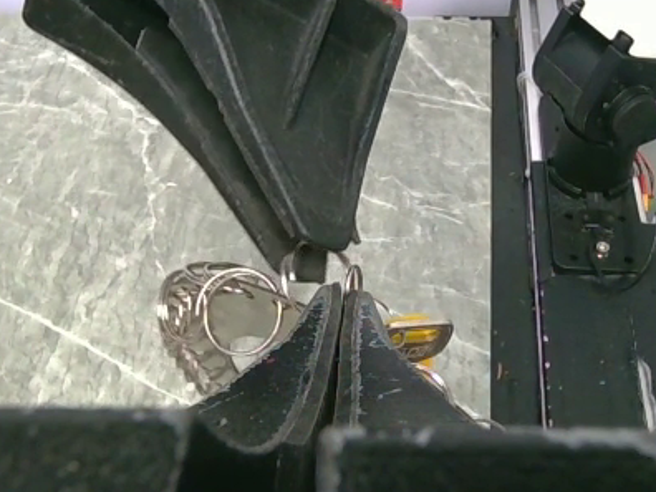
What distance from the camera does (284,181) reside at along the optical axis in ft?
0.52

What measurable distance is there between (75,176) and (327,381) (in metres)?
0.56

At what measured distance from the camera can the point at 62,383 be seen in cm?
47.2

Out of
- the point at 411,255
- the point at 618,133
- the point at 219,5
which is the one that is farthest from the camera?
the point at 411,255

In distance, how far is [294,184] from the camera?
0.515ft

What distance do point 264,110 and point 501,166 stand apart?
42.5cm

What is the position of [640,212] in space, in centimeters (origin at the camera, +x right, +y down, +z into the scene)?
(24.6, -2.6, 49.2)

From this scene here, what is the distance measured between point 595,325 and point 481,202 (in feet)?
0.45

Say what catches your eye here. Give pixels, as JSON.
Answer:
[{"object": "yellow key", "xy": [421, 338]}]

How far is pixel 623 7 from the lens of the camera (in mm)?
391

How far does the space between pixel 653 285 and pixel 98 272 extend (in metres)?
0.43

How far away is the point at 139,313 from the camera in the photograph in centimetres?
50.1

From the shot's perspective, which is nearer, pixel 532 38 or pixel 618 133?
pixel 618 133

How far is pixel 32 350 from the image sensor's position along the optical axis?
19.35 inches

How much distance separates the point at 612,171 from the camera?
48.1cm

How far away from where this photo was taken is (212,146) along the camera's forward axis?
0.18m

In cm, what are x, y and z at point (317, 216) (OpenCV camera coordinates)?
(-0.2, -0.7, 15.6)

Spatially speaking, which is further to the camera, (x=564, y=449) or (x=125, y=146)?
(x=125, y=146)
